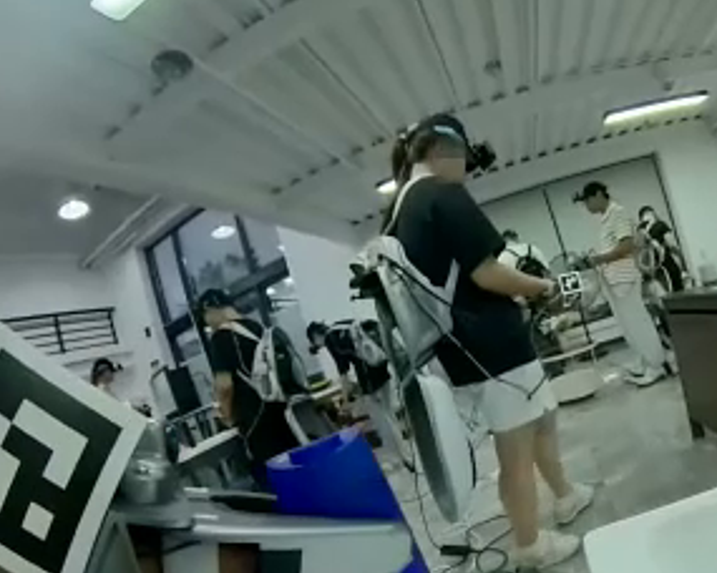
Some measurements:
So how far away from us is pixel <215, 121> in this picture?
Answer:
293.6 centimetres
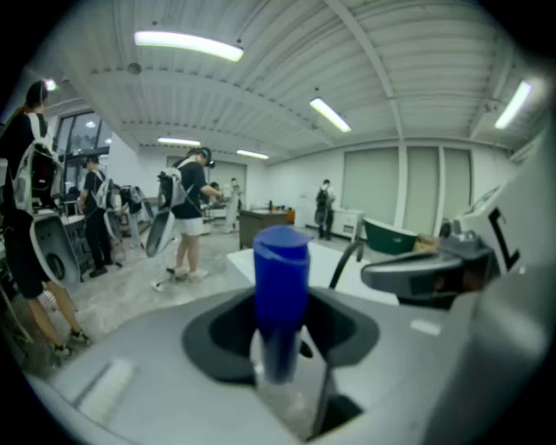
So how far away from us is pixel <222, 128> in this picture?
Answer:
295.6 centimetres
